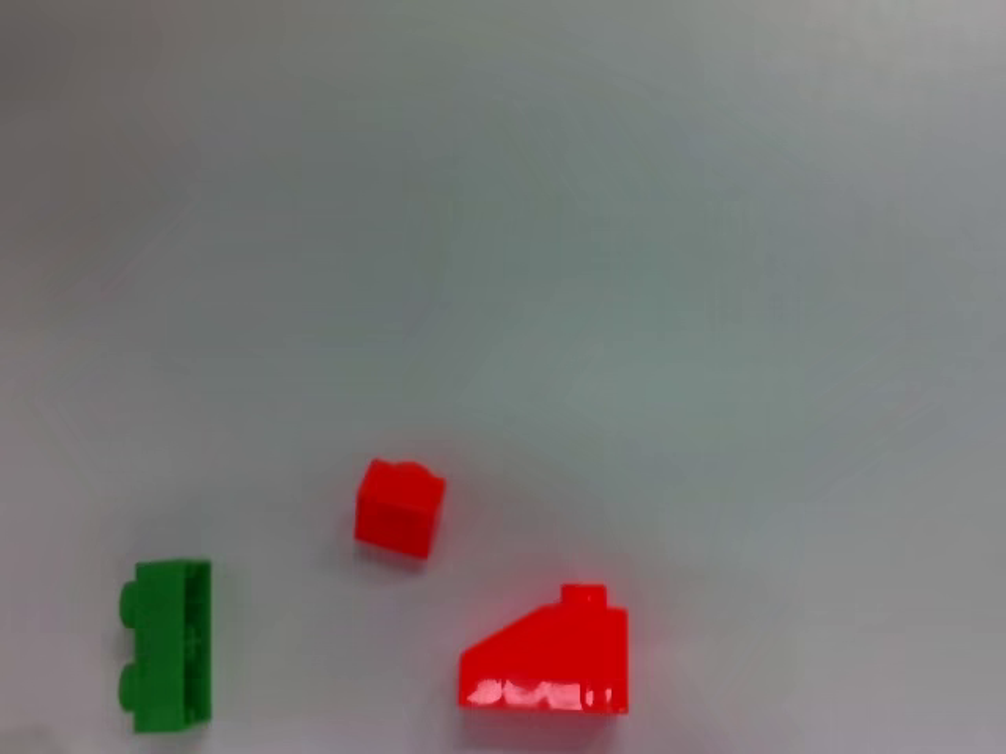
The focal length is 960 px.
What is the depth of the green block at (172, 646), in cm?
18.7
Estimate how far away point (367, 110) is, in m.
0.22
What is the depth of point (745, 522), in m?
0.20
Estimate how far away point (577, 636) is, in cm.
17.8
